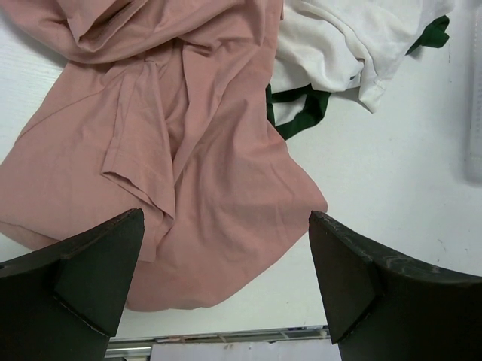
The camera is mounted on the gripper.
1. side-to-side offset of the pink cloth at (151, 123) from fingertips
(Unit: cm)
left 7.6cm
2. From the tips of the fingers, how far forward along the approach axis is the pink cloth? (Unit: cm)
14.2cm
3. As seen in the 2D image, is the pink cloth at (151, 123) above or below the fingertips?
above
